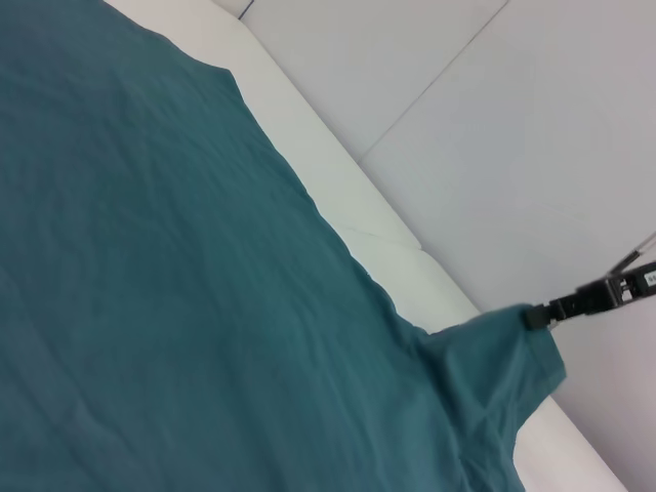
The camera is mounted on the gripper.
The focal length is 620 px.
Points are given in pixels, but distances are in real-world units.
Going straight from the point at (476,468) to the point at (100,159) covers 33.9 cm.
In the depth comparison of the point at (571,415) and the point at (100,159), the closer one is the point at (100,159).
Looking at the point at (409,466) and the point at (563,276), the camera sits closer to the point at (409,466).
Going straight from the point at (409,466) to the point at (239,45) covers 72.7 cm.
